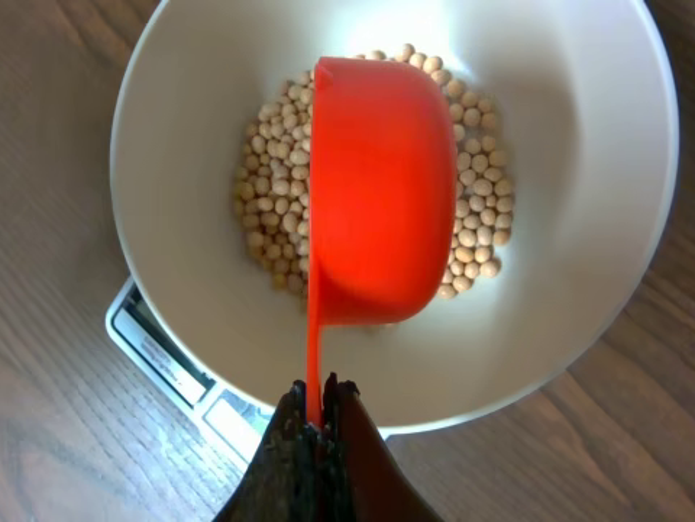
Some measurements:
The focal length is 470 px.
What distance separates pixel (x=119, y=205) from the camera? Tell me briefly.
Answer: Around 15.2 cm.
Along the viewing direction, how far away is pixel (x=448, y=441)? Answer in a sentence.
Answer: It's about 23.8 cm away.
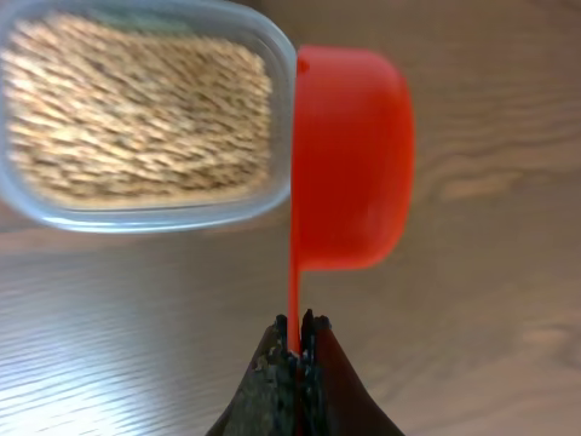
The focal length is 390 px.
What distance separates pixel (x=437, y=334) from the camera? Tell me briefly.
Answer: Around 38.2 cm.
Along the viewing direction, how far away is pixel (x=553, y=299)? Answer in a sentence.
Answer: It's about 45.4 cm away.
